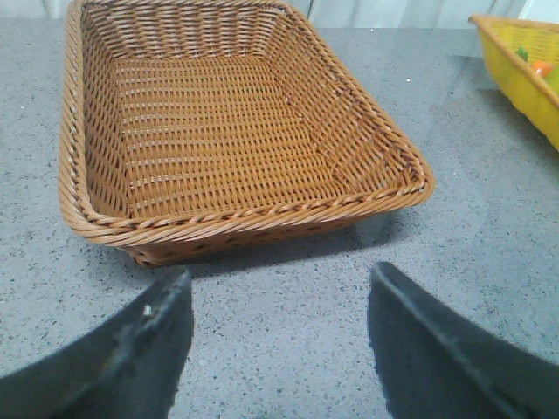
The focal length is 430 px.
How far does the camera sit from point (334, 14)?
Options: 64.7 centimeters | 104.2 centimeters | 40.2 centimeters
64.7 centimeters
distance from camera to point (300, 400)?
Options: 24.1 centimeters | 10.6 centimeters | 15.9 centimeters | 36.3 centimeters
24.1 centimeters
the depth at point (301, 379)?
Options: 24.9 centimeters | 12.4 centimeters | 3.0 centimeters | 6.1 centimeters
24.9 centimeters
